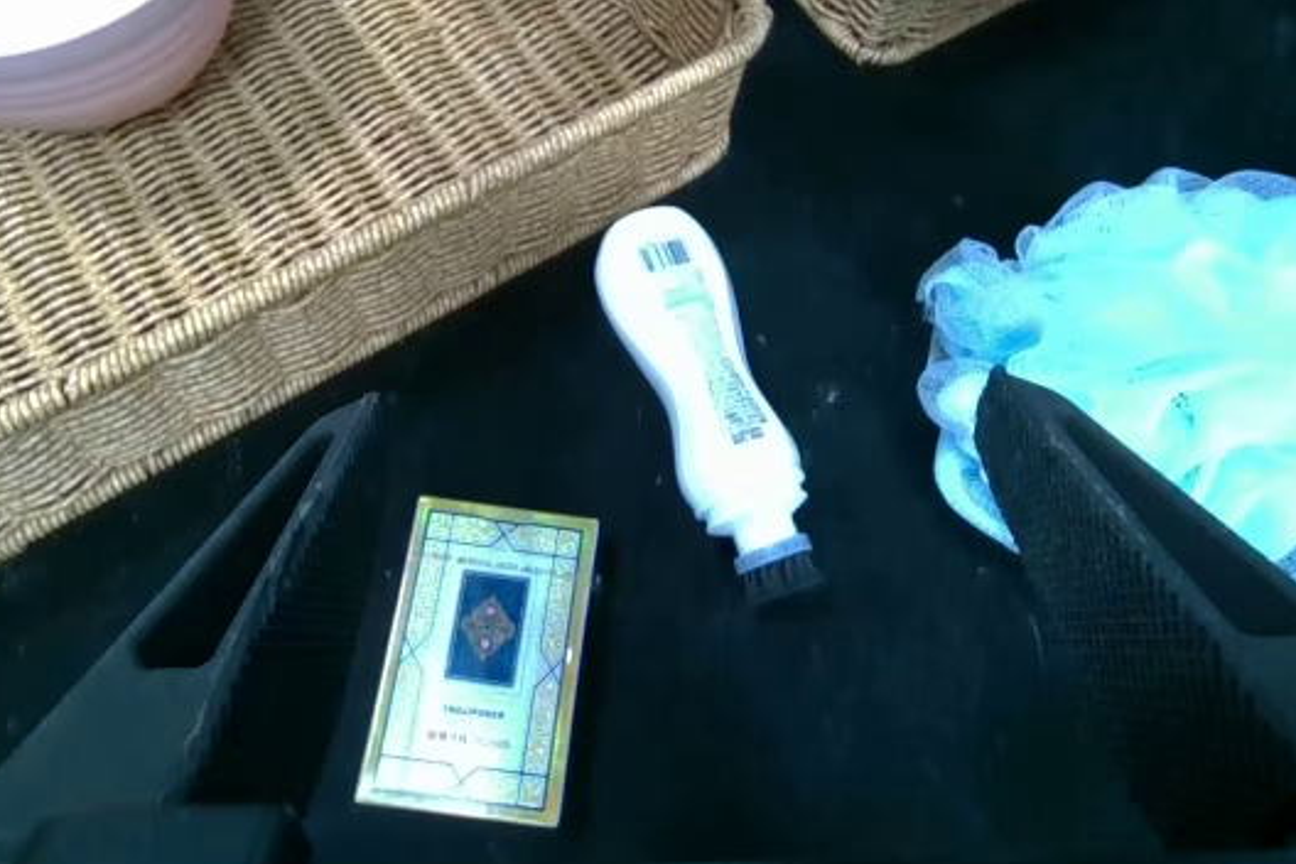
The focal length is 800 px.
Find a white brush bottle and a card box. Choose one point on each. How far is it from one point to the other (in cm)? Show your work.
White brush bottle: at (695, 389), depth ≈ 27.3 cm
Card box: at (484, 659), depth ≈ 25.0 cm
Offset across the image ≈ 11.0 cm
Depth offset = 27.3 - 25.0 = 2.3 cm
Straight-line distance = √(offset across the image² + depth offset²) = √(11.0² + 2.3²) = 11.2 cm
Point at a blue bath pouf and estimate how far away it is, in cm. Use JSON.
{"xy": [1179, 317], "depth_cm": 22.3}
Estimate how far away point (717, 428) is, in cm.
26.7
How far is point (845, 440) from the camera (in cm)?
30.7
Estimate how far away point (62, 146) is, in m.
0.311
